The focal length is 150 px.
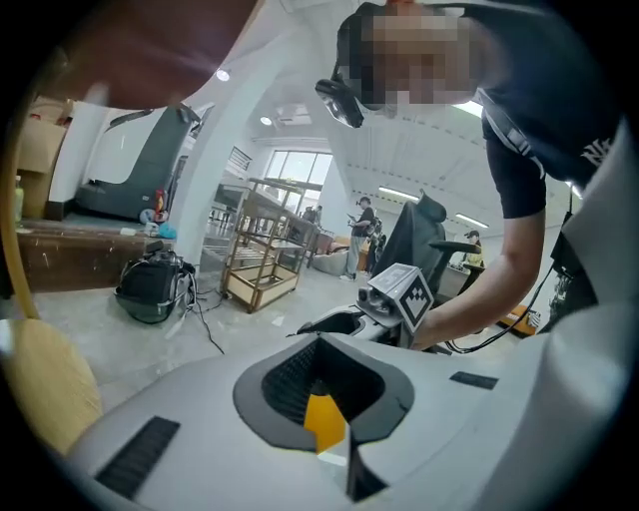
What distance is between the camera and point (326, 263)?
2.881 meters

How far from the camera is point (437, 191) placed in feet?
10.990

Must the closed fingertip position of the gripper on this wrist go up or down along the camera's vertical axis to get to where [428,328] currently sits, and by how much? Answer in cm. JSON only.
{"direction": "down", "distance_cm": 6.3}

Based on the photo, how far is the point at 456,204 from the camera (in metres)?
3.437

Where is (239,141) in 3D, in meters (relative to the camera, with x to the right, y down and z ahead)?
(-3.674, -5.202, 5.424)

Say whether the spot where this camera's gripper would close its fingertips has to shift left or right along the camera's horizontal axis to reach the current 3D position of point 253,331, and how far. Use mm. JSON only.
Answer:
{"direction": "left", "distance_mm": 360}

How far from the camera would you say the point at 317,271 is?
2735mm

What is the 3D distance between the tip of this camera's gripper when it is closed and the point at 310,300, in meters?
1.310

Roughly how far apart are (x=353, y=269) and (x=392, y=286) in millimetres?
2748

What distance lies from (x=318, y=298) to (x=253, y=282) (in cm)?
64.4

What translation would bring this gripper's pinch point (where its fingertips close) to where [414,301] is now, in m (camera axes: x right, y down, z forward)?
(0.118, 0.009, 0.068)

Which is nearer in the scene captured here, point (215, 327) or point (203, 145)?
point (215, 327)

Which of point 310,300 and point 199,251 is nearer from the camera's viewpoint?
point 199,251

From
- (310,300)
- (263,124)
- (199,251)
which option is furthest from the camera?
(263,124)

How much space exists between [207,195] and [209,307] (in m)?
0.750

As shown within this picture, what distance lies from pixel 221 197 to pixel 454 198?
5.159 m

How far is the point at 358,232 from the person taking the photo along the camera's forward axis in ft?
9.122

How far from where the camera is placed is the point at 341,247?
352.8 centimetres

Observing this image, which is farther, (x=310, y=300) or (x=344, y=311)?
(x=310, y=300)

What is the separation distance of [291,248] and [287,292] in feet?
1.579

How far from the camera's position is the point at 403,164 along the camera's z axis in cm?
295.8

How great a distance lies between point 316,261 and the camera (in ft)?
9.755

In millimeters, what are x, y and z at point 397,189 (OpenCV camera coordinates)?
(2311, -1969, 3991)

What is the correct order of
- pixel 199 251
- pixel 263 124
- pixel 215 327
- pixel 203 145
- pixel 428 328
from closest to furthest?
pixel 428 328 → pixel 215 327 → pixel 203 145 → pixel 199 251 → pixel 263 124

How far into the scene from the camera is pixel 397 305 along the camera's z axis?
16.9cm

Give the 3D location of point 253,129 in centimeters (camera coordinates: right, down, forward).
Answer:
(-314.2, -594.5, 554.2)

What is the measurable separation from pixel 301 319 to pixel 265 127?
8.211 metres
